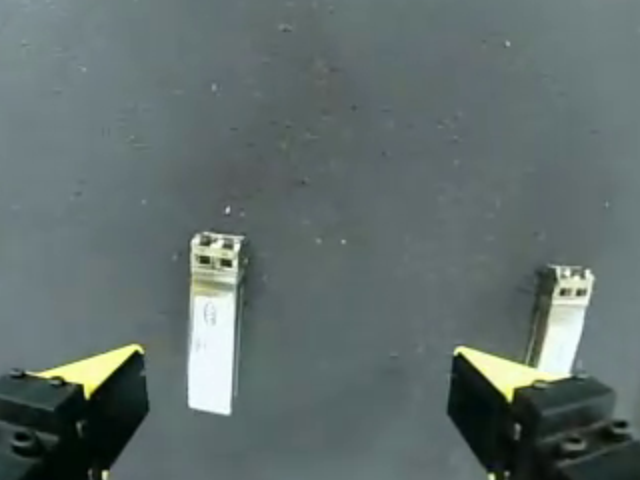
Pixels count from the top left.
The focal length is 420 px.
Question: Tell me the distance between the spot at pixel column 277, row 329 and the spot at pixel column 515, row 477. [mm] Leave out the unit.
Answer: 81

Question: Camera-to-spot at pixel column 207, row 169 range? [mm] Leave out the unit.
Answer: 123

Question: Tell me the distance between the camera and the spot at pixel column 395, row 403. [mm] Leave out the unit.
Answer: 126

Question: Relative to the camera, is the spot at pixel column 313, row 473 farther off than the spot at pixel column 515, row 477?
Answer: Yes.

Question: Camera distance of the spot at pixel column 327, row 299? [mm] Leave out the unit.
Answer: 125

